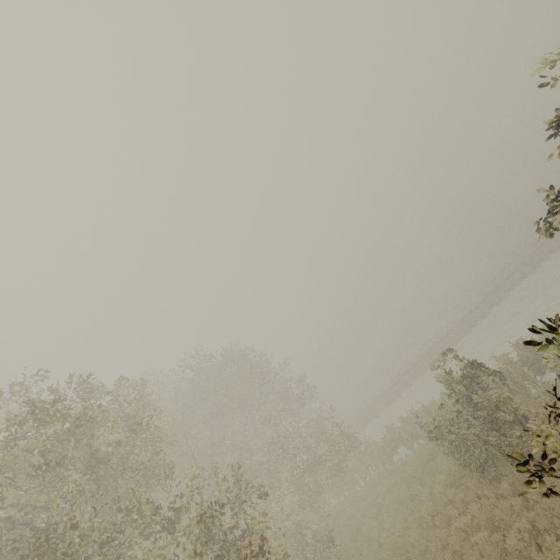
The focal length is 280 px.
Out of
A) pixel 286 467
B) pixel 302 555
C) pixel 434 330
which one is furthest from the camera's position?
pixel 434 330

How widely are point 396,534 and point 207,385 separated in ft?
44.1

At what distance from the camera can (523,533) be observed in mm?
8109

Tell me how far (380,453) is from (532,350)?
13.1m

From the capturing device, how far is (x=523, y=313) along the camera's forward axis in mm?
26578

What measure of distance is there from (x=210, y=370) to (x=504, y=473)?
690 inches

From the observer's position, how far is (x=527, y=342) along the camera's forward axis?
2.17 metres

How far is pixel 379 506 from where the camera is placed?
52.7 feet

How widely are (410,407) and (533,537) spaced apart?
925 inches

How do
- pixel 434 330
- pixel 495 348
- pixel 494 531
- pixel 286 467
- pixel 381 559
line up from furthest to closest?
pixel 434 330 > pixel 495 348 > pixel 286 467 > pixel 381 559 > pixel 494 531

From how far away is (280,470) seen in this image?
18141 mm

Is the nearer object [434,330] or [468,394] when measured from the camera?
[468,394]

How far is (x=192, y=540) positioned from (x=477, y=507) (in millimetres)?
9997

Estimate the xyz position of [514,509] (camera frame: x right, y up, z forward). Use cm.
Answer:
(708, -695, 847)

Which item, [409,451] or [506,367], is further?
[409,451]

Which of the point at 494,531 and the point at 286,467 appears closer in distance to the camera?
the point at 494,531

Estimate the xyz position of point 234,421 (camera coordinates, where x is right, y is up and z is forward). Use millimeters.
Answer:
(-2962, -9289, 18406)

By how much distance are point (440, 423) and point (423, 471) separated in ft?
15.9

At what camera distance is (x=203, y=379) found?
19672 mm
